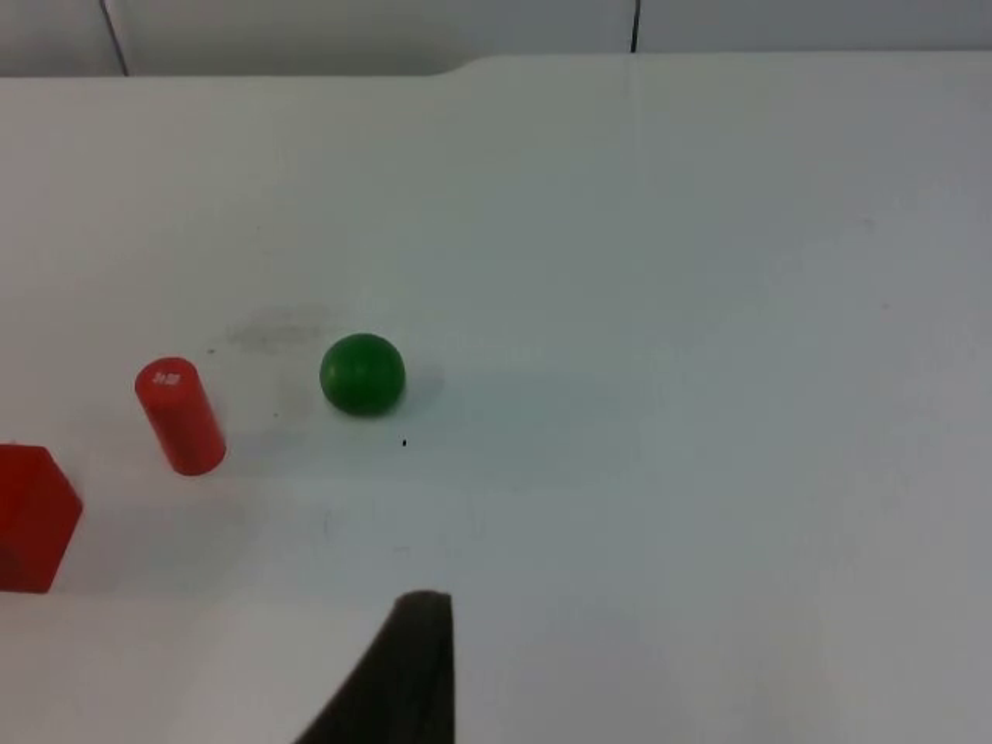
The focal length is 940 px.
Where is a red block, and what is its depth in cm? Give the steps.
Position in the image: (39, 502)
Opposite edges: (41, 447), (41, 592)
Size in the image = 592 − 447 = 145 px
Actual size ≈ 6.6 cm
Depth = focal length × actual size / size in the image = 940 × 6.6 / 145 = 42.8 cm
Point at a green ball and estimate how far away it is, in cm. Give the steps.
Position in the image: (363, 375)
Opposite edges: (320, 375), (405, 375)
Size in the image = 405 − 320 = 85 px
Actual size ≈ 4.3 cm
Depth = focal length × actual size / size in the image = 940 × 4.3 / 85 = 47.6 cm
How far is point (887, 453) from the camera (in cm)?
47.9
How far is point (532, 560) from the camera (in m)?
0.44
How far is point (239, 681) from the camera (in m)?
0.40
